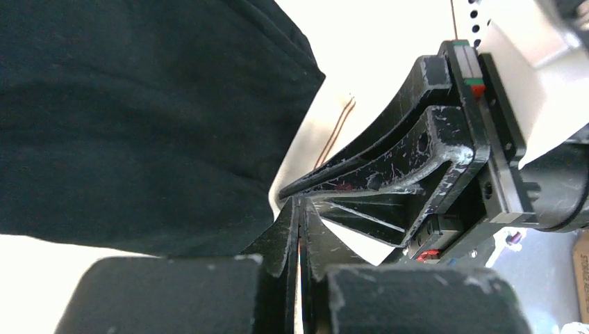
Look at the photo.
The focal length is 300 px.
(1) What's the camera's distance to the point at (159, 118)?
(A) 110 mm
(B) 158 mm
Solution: (B)
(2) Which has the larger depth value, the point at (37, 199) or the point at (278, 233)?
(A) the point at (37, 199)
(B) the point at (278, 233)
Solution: (A)
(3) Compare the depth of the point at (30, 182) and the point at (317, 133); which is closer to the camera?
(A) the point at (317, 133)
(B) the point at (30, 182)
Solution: (B)
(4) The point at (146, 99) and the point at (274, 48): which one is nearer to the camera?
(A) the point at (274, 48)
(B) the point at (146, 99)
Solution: (B)
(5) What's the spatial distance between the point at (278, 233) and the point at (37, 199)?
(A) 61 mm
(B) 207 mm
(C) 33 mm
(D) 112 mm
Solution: (D)
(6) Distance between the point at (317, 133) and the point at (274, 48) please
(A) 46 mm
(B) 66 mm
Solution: (B)
